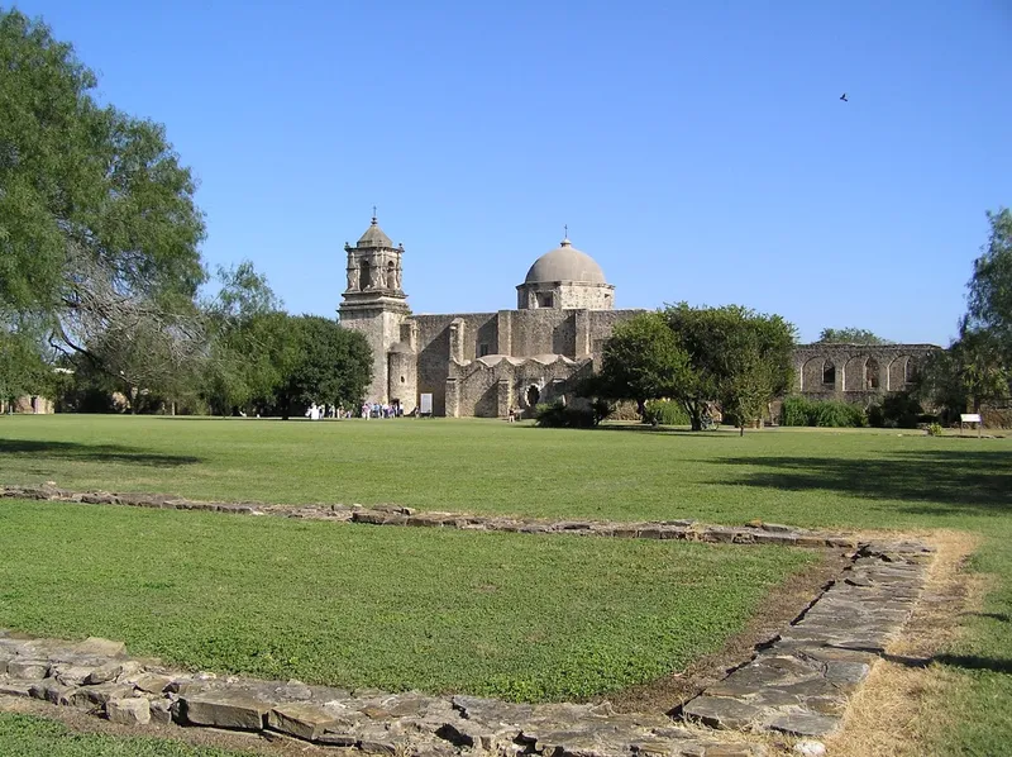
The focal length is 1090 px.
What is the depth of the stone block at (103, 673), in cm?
517.2
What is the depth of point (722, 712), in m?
4.621
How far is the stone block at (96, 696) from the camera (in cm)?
499.6
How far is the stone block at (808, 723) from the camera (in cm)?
451.6
